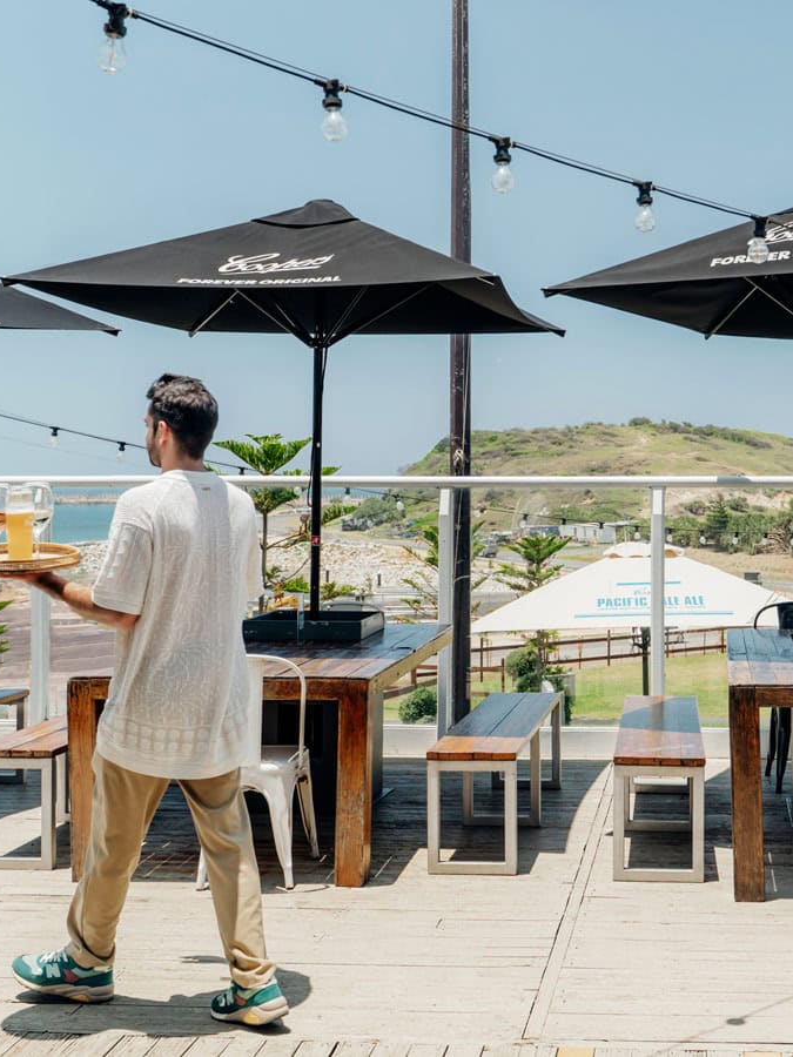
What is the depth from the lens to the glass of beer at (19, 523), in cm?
274.2
